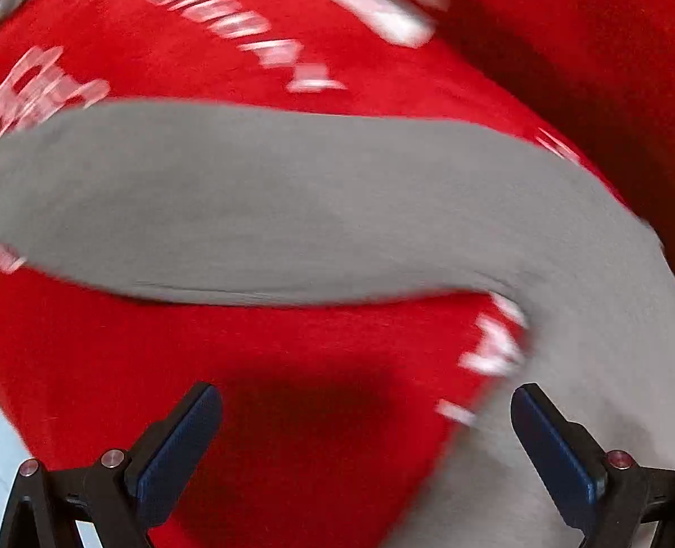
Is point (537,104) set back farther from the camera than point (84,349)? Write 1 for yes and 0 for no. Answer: 1
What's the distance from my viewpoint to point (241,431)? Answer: 12.7 centimeters
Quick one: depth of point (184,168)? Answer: 15.4 centimeters
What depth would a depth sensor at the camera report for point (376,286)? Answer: 15.5 centimeters
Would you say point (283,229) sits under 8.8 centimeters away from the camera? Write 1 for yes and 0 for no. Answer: 0
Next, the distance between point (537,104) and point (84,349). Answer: 38.3 centimeters
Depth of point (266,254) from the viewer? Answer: 15.3 centimeters
